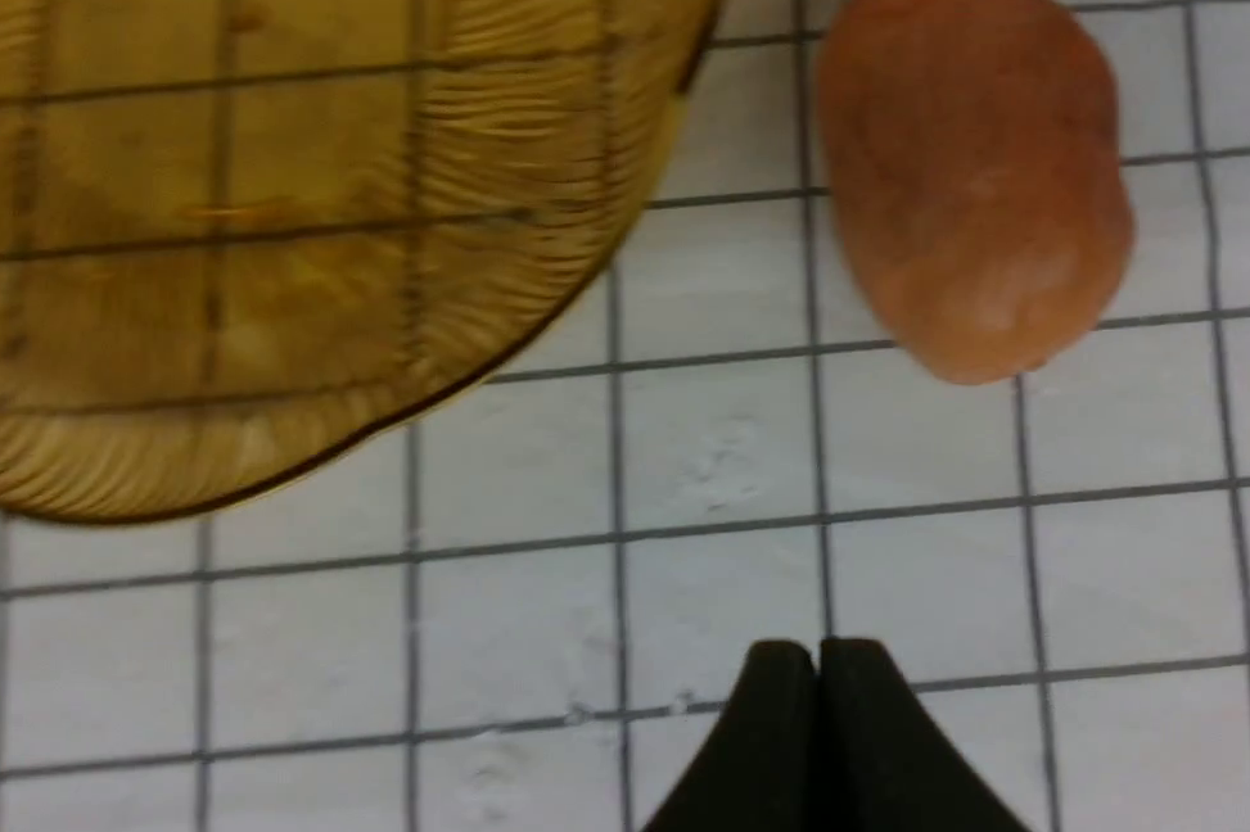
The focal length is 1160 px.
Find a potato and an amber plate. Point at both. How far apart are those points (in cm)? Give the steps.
Potato: at (969, 103), depth ~ 23.1 cm
Amber plate: at (249, 257), depth ~ 28.1 cm
Gap across the image ~ 16.6 cm
Depth gap = 28.1 - 23.1 = 5.0 cm
Total distance = sqrt(gap across the image**2 + depth gap**2) = sqrt(16.6**2 + 5.0**2) = 17.3 cm
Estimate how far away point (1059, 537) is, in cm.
27.4
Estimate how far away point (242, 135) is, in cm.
28.5
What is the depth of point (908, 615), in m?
0.272
